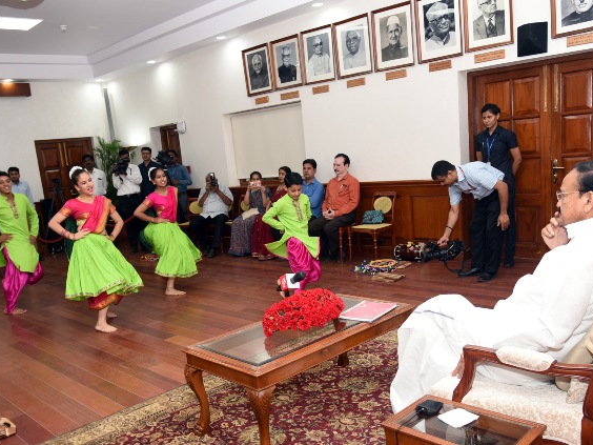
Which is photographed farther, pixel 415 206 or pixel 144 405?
pixel 415 206

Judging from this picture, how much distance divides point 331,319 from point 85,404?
5.55 ft

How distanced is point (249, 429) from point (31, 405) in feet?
5.21

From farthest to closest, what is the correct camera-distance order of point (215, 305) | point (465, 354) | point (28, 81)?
point (28, 81), point (215, 305), point (465, 354)

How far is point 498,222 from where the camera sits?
560 centimetres

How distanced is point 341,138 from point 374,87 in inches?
32.6

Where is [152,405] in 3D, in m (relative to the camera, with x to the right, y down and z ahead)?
(-0.88, 1.12, 3.35)

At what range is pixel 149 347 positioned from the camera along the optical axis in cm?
446

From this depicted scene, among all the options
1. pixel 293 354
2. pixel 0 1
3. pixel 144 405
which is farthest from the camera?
pixel 0 1

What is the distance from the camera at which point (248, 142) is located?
884 centimetres

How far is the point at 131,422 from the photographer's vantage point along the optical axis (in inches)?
125

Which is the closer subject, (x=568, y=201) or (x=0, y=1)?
(x=568, y=201)

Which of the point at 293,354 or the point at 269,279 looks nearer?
the point at 293,354

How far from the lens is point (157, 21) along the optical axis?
8.53 meters

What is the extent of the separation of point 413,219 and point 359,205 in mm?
807

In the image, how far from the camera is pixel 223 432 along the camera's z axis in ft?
9.75

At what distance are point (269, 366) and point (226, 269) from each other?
15.5 feet

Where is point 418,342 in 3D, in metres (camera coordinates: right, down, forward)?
(0.58, 0.57, 2.62)

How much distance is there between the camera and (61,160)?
1079 cm

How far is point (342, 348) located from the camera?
115 inches

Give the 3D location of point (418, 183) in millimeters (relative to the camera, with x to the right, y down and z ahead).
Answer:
(1466, -467, 6658)

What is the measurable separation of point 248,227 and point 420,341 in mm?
5546

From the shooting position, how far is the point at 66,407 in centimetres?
346
